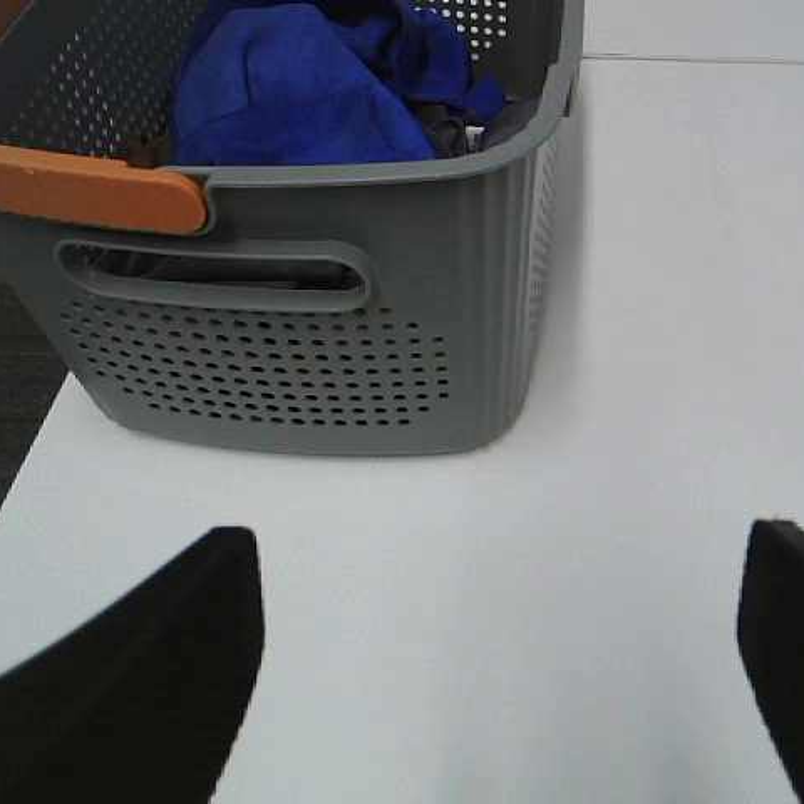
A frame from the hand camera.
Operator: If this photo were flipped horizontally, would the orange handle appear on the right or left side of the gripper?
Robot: right
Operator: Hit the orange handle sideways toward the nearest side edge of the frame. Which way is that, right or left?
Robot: left
